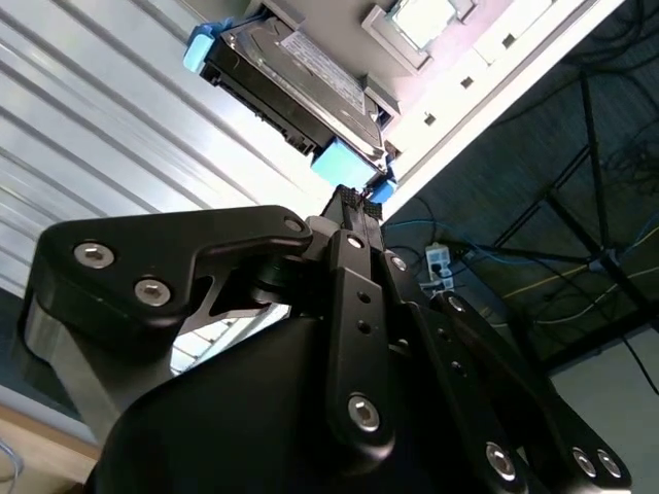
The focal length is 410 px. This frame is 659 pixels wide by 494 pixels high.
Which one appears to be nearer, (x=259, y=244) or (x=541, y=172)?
(x=259, y=244)

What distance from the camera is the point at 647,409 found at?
3.974ft

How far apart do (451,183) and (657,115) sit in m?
0.56

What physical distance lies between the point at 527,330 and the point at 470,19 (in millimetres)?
1462

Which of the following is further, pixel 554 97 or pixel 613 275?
pixel 554 97

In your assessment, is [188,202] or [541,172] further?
[541,172]

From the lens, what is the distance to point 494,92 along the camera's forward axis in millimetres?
325

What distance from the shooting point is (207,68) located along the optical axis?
0.18m

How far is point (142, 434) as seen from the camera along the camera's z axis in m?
0.05

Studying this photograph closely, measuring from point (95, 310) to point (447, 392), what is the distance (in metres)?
0.06

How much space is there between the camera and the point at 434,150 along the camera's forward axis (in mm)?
354

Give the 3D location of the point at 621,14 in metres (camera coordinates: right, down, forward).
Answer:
(0.710, -0.558, 0.977)

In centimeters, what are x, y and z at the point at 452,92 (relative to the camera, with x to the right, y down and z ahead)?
(10.0, -12.3, 32.6)

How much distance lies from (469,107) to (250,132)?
0.605 ft

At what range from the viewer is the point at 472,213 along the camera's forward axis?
1274 millimetres

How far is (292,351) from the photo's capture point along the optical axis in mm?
79

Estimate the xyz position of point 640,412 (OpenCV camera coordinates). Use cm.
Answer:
(94.3, 50.4, 121.4)

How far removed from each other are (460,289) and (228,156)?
120.0cm

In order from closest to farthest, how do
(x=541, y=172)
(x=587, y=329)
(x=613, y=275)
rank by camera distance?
(x=613, y=275) < (x=541, y=172) < (x=587, y=329)

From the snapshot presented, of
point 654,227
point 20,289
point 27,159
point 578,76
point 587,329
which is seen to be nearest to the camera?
point 27,159

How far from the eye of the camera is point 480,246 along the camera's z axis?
48.51 inches

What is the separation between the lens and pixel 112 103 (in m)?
0.35

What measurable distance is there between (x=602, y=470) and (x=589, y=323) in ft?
5.48
